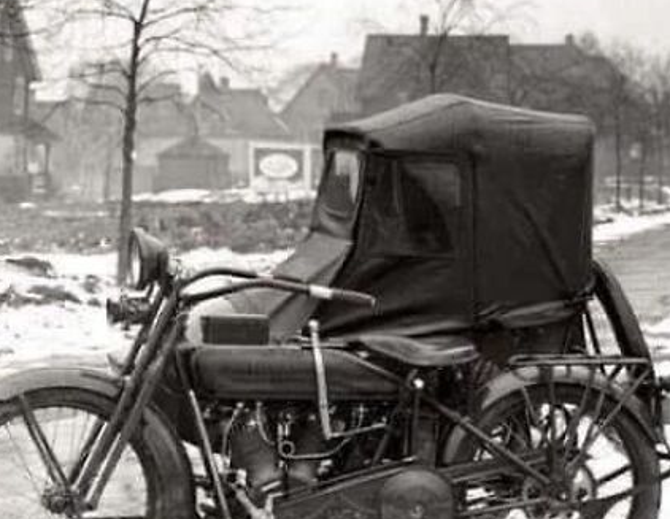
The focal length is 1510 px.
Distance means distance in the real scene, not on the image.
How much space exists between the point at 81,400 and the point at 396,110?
1.80m

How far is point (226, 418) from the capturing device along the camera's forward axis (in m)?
5.34

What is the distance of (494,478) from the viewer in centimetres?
544

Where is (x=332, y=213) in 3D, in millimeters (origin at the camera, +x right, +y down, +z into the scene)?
(-10, -191, 6266)

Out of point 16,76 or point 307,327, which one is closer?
point 307,327

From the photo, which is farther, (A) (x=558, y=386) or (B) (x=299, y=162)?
(B) (x=299, y=162)

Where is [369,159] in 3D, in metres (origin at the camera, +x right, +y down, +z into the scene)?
(0.13, -0.39, 5.87)

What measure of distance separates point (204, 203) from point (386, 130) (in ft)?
129

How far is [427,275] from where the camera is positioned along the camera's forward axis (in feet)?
18.9

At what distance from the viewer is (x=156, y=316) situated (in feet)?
17.5

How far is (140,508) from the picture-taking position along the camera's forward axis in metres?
5.29

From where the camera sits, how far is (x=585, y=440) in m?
5.48

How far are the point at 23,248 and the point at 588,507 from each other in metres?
26.4

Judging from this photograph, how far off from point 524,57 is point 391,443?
40971 mm

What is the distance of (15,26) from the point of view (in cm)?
1999

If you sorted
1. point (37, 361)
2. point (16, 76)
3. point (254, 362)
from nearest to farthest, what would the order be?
point (254, 362), point (37, 361), point (16, 76)

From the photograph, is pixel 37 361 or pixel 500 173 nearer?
pixel 500 173

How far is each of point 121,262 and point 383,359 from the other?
17.0 m

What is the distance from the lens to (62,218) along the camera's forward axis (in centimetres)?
4282

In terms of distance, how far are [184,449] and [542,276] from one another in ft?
5.07

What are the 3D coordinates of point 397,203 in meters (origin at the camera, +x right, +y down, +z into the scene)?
(0.24, -0.21, 5.82)

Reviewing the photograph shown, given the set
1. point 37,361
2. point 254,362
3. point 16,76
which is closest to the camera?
point 254,362

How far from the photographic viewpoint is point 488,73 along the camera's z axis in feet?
131
